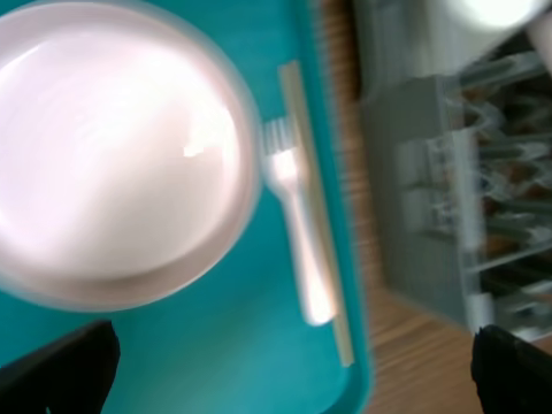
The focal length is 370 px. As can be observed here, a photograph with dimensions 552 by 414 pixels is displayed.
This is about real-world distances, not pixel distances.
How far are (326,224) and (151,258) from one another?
0.419 ft

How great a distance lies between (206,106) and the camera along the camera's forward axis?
0.261m

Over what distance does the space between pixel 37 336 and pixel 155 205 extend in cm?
11.5

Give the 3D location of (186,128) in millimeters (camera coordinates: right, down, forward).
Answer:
(-61, -54, 260)

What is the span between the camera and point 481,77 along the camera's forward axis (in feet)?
0.766

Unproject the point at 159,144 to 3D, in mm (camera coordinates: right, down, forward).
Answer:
(-78, -42, 257)

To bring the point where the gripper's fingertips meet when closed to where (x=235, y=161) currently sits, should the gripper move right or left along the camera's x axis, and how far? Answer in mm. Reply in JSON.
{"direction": "left", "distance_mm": 33}

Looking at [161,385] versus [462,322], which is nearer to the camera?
[462,322]

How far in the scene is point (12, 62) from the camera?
0.233m

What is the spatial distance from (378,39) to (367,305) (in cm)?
20.2

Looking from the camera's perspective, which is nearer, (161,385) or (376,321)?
(161,385)

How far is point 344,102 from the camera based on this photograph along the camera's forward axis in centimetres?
28.5

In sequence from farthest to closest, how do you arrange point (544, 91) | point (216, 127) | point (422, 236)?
point (544, 91)
point (216, 127)
point (422, 236)

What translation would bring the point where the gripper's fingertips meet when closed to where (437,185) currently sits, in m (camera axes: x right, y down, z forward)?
(0.091, -0.047, 0.120)

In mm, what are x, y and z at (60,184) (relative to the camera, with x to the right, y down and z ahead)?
(-138, -14, 246)

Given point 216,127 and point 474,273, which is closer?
point 474,273

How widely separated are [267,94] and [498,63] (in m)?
0.150

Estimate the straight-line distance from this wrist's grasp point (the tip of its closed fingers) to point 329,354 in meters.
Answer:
0.225

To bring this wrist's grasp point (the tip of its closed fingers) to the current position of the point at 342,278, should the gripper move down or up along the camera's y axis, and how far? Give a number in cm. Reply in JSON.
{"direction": "down", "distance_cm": 2.2}

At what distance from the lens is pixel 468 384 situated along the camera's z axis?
0.333 meters

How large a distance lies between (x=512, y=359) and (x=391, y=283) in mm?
224

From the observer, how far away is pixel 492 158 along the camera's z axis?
236 mm

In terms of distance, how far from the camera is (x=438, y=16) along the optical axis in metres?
0.185

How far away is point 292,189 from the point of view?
275 millimetres

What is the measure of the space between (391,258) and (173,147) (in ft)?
0.591

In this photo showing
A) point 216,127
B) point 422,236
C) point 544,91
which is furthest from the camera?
point 544,91

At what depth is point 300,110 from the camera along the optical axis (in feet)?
0.897
